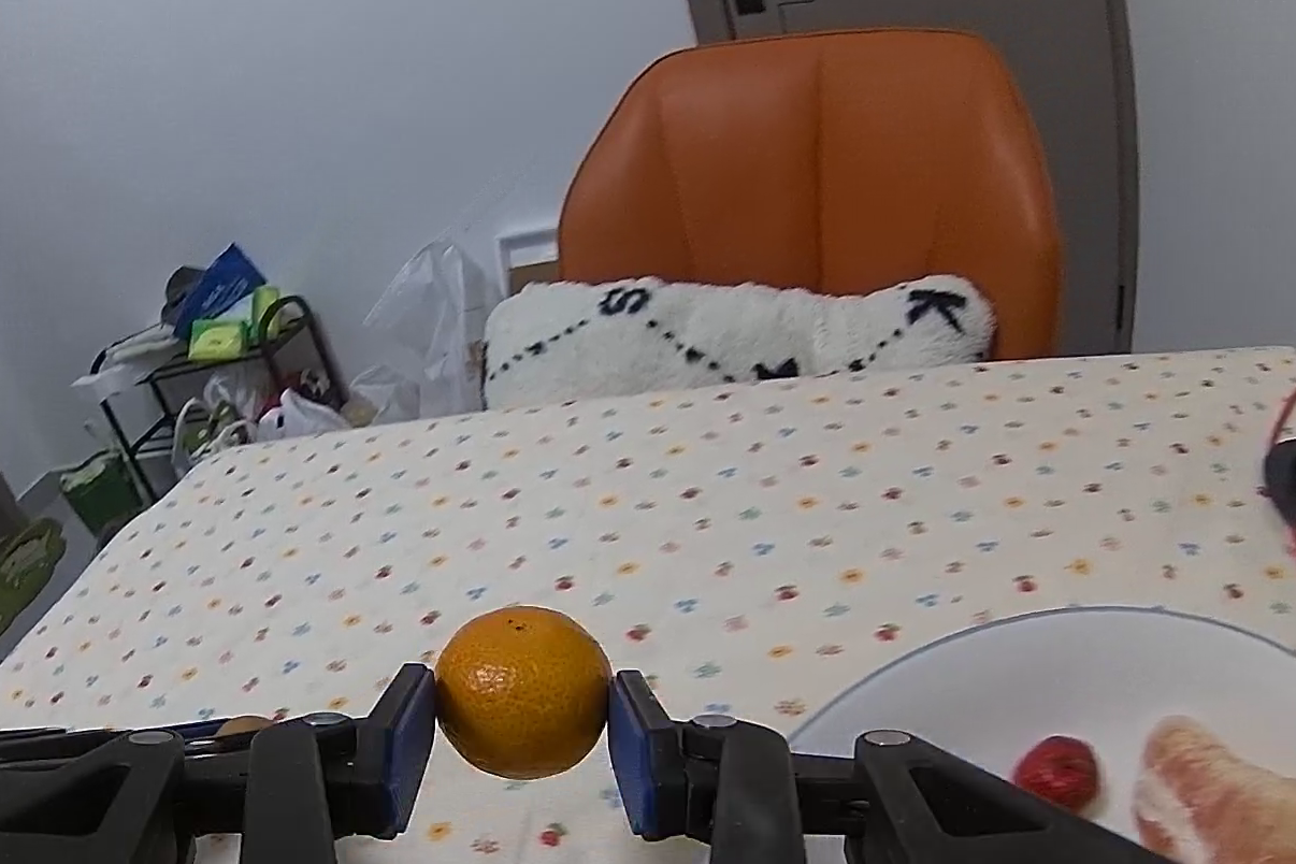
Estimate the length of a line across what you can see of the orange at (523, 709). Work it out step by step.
True span ≈ 3.1 cm
Edge pixels: (523, 606), (523, 778)
Span in the image = 778 - 606 = 172 px
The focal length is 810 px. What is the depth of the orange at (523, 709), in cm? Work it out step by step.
Distance = focal length × true span / span in the image = 810 × 3.1 / 172 = 14.6 cm
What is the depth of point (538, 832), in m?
0.224
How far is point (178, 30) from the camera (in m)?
1.528
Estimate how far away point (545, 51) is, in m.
1.418
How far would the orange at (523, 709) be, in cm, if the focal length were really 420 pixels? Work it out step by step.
Distance = focal length × true span / span in the image = 420 × 3.1 / 172 = 7.6 cm
